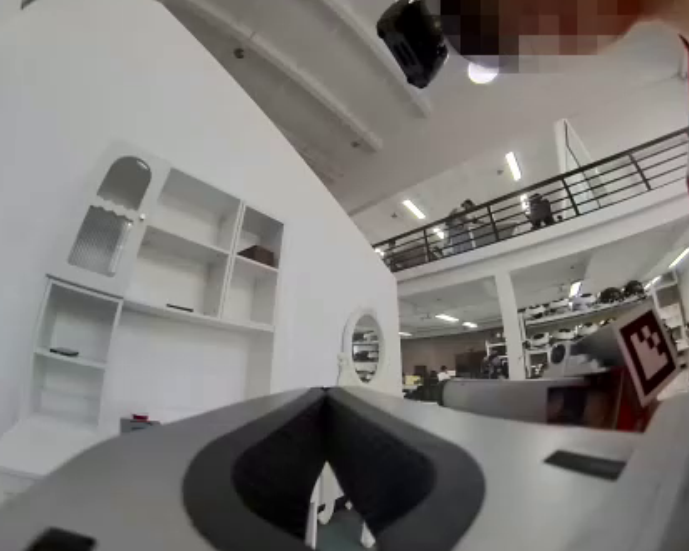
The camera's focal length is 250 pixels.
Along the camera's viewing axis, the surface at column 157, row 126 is 1.07 meters out.
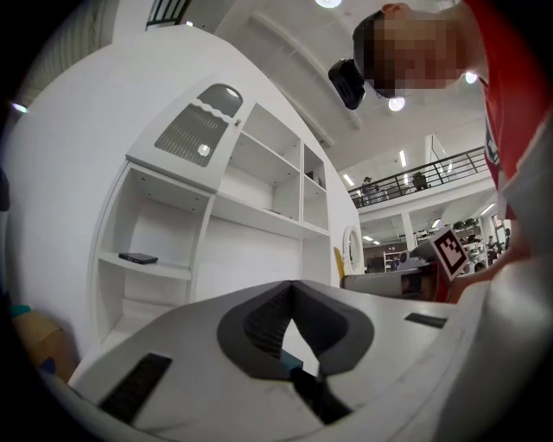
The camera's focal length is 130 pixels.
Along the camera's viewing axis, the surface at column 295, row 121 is 1.36 meters out.
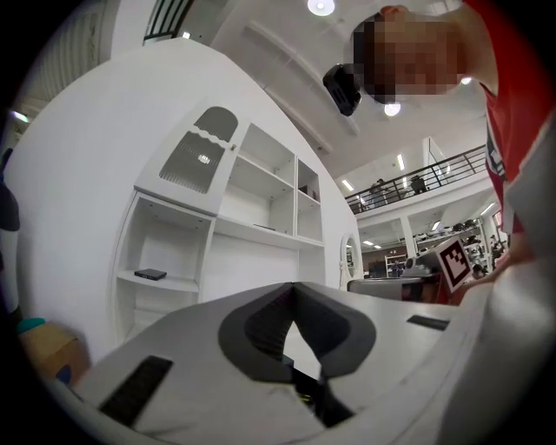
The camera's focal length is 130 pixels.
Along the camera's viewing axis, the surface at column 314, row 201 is 0.91 meters out.
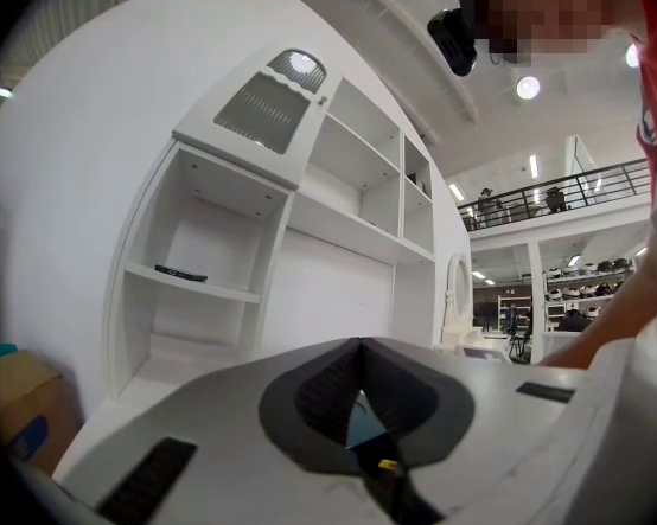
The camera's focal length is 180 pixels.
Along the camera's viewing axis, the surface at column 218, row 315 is 0.48 meters out.
